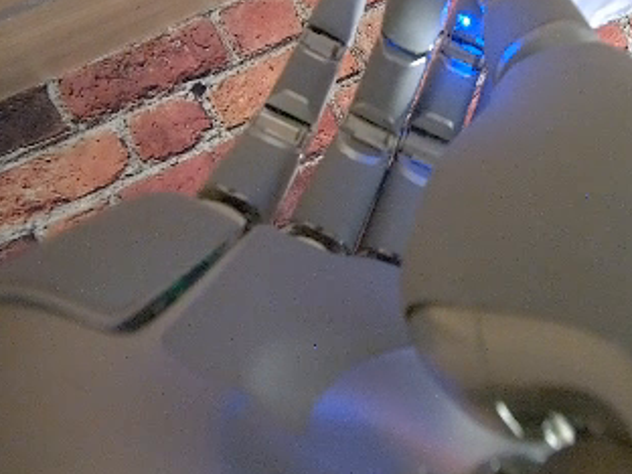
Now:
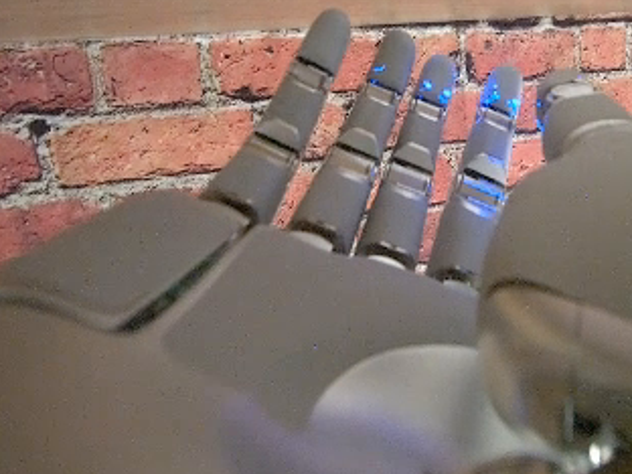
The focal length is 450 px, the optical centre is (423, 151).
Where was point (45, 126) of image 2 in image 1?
[202, 87]
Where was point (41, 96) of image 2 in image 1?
[192, 65]
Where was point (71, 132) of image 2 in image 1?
[221, 86]
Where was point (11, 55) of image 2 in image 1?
[163, 40]
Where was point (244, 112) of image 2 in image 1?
hidden
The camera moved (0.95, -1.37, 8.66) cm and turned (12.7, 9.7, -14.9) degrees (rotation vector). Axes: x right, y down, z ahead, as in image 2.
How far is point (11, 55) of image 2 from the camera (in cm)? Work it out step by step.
In image 1: (163, 40)
Lens distortion: small, but non-square pixels can throw off triangulation
Depth ≈ 41.2 cm
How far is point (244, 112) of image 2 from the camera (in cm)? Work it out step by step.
In image 1: hidden, so can't triangulate
Depth ≈ 48.3 cm
